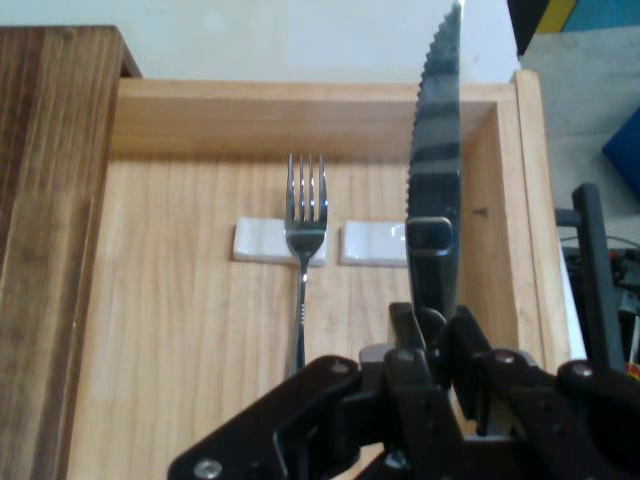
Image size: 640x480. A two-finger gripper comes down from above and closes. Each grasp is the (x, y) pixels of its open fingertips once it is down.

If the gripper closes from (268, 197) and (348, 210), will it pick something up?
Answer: Yes

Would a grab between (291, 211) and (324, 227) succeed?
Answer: No

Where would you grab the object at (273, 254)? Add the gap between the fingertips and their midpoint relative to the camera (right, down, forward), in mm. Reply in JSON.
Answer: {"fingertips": [[271, 201], [345, 238]], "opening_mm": 68, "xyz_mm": [-10, -16, 483]}

